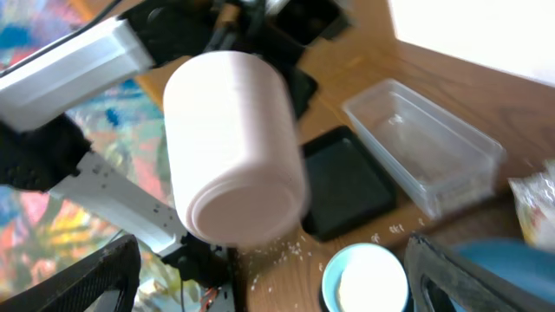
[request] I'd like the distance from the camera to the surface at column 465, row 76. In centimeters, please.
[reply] Close to 69 cm.
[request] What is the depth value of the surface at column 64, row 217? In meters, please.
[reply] Somewhere near 1.17 m.
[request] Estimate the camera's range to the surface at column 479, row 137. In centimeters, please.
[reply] Looks like 43 cm.
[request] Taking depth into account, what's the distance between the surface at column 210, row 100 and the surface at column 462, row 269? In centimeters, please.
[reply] Best guess: 11 cm.
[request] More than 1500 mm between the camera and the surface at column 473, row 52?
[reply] nope
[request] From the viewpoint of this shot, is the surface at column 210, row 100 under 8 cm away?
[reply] nope
